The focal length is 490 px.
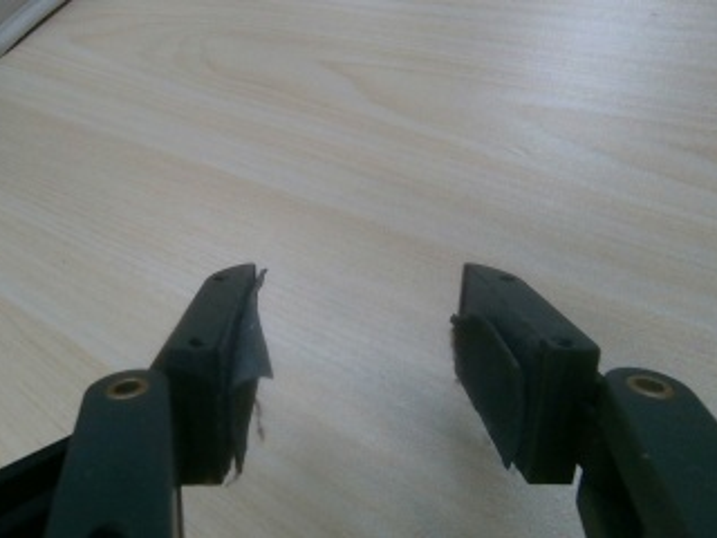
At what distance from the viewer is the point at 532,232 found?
0.501 ft

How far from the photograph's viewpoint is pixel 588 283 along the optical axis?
0.14 m

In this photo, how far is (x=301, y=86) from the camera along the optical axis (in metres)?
0.20

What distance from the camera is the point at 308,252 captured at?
15.9cm

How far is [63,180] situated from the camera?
0.20 m

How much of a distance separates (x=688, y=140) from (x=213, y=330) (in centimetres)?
16.3

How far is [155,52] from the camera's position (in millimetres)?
237

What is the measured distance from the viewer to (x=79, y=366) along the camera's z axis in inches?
5.78

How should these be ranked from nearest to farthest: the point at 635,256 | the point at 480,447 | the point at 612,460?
the point at 612,460, the point at 480,447, the point at 635,256

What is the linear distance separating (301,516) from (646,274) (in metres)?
0.11

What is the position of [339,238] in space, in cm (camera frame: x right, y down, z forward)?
(-0.7, -1.0, 16.0)

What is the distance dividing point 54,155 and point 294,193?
11.9 centimetres

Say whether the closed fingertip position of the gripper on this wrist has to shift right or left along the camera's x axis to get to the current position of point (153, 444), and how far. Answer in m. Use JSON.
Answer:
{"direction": "left", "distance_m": 0.023}

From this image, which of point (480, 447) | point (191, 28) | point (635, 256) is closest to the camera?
point (480, 447)

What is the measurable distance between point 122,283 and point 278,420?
7.7 centimetres

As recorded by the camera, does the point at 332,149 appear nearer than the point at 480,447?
No

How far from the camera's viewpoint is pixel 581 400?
0.237 ft

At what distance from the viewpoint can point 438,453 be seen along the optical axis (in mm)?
122

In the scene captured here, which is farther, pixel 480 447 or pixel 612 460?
pixel 480 447

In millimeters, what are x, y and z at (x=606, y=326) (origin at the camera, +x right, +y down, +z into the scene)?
(65, 15, 135)

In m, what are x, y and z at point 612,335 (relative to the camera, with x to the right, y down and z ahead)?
(0.066, 0.017, 0.133)

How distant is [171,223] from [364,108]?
8.6 centimetres

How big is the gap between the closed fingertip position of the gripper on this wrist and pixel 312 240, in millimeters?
53

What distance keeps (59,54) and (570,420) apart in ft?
0.98

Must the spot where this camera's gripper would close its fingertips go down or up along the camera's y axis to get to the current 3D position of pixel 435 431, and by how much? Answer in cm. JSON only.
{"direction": "down", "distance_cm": 3.4}

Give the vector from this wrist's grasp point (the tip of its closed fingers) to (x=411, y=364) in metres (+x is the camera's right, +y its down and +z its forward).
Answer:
(0.015, 0.019, 0.022)

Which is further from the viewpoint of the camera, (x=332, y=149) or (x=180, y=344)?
(x=332, y=149)
